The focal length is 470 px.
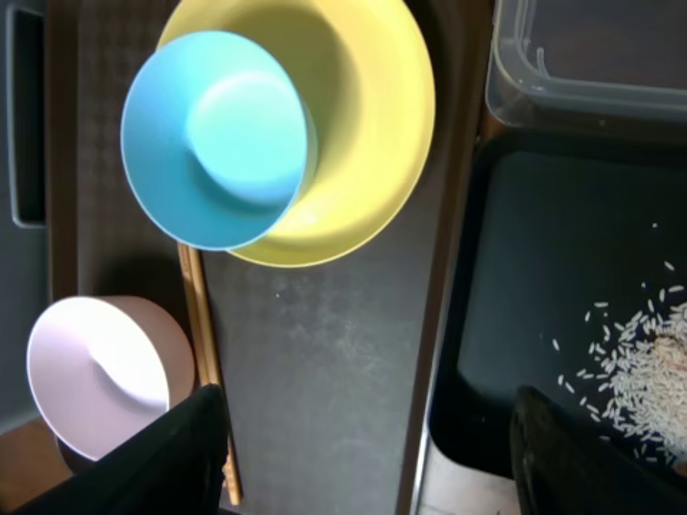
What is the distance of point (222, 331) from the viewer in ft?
1.106

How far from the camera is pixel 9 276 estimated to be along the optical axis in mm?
346

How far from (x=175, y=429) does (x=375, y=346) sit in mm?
235

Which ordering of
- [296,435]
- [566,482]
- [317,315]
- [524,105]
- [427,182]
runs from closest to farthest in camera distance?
[566,482] < [524,105] < [427,182] < [317,315] < [296,435]

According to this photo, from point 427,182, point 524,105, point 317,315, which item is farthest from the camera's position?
point 317,315

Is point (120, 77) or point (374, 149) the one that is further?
point (120, 77)

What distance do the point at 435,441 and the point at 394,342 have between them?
0.065 metres

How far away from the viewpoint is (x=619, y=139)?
236 mm

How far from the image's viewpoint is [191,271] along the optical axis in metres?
0.334

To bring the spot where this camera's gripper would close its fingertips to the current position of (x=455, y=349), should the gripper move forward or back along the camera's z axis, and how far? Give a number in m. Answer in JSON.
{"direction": "forward", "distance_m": 0.192}

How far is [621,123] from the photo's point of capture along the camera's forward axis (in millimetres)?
236

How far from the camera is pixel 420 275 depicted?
28.6cm

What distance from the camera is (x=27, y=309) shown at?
1.192ft

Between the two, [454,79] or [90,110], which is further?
[90,110]

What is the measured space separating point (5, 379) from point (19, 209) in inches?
5.04

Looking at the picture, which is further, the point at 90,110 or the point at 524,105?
the point at 90,110

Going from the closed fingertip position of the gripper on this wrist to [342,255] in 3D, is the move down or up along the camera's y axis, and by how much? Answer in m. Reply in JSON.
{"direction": "up", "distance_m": 0.036}

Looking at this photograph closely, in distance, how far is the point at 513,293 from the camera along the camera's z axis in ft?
0.891

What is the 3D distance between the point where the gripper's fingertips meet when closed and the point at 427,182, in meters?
0.202

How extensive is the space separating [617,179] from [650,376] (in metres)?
0.113

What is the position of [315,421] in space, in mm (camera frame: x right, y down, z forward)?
(-19, 115, 326)

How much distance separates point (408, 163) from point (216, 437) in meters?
0.207

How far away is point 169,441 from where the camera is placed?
71 millimetres

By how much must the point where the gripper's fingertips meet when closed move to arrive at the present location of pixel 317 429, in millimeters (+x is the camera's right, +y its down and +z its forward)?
(-22, 87, 232)

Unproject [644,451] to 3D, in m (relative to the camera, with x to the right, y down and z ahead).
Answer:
(0.176, 0.113, 0.262)

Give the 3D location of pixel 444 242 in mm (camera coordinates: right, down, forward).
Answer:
(60, -9, 274)

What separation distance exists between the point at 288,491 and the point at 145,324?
16.0 cm
